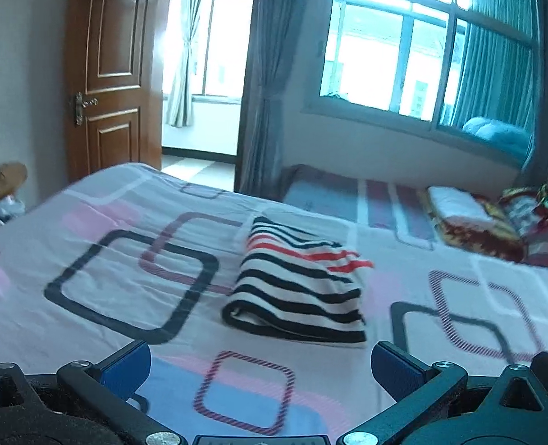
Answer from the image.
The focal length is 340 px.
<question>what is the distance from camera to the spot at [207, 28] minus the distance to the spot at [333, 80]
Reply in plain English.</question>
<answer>How much farther the spot at [207, 28] is than the spot at [333, 80] from the camera: 3.8 ft.</answer>
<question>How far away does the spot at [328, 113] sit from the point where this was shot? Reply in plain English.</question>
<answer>From where the picture was taken, the spot at [328, 113] is about 7.0 ft away.</answer>
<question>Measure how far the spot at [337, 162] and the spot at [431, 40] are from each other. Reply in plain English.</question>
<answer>The Euclidean distance from the spot at [337, 162] to the spot at [431, 40] measures 4.0 ft.</answer>
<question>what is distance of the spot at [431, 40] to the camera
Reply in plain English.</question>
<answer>The distance between the lens and the spot at [431, 40] is 6.6 ft.</answer>
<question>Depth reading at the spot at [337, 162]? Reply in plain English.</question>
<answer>The camera is separated from the spot at [337, 162] by 7.3 ft.</answer>
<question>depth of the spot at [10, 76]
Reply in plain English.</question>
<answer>From the viewpoint of this photo, the spot at [10, 76] is 3.9 ft away.</answer>
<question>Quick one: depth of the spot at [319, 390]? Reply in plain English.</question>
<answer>The camera is separated from the spot at [319, 390] by 1.3 ft.</answer>
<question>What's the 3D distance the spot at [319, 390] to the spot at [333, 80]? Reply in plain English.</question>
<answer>A straight line from the spot at [319, 390] to the spot at [333, 80] would be 7.4 ft long.</answer>
